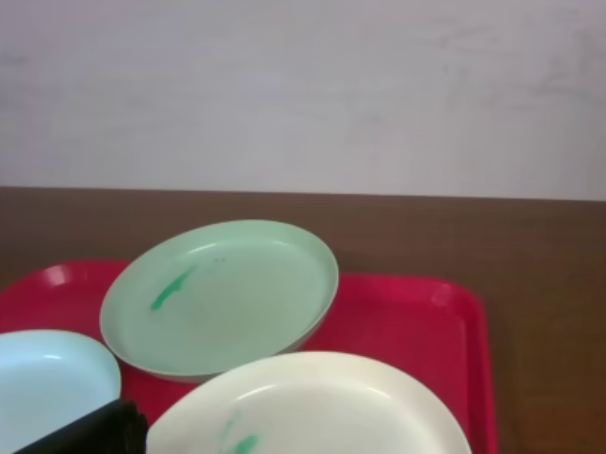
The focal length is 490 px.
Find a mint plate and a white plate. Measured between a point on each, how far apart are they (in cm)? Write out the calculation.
Mint plate: pixel (223, 293), depth ≈ 42.0 cm
White plate: pixel (319, 429), depth ≈ 30.1 cm
Gap across the image ≈ 12.0 cm
Depth gap = 42.0 − 30.1 = 11.9 cm
Distance = √(gap across the image² + depth gap²) = √(12.0² + 11.9²) = 16.9 cm
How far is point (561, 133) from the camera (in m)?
0.56
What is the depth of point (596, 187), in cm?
58.2
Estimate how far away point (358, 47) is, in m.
0.54
